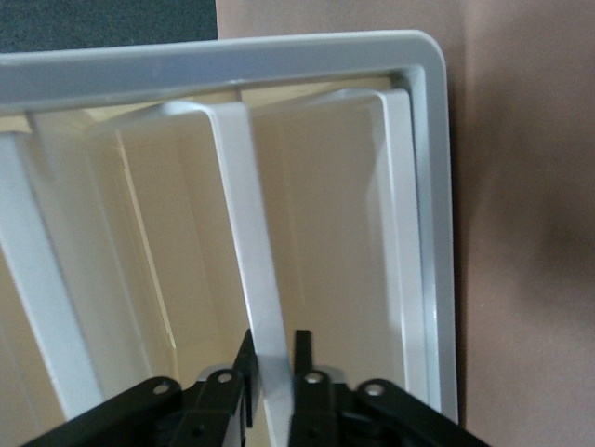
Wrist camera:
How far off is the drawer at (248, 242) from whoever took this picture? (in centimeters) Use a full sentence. The camera's distance to the drawer at (248, 242) comes out to 12 centimetres.
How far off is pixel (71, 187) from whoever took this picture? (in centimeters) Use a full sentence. The camera's distance to pixel (71, 187) comes out to 14 centimetres.
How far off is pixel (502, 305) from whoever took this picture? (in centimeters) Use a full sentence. The camera's distance to pixel (502, 305) comes out to 15 centimetres.
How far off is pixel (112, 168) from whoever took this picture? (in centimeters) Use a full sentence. The camera's distance to pixel (112, 168) comes out to 27 centimetres.
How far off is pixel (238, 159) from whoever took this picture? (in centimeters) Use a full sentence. The camera's distance to pixel (238, 159) comes out to 11 centimetres.
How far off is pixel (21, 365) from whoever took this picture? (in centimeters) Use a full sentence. The camera's distance to pixel (21, 365) comes out to 20 centimetres.
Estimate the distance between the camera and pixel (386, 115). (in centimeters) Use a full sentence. The picture puts pixel (386, 115) at a depth of 15 centimetres.
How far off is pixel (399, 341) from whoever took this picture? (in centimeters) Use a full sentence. Relative to the camera, pixel (399, 341) sits at a depth of 17 centimetres.
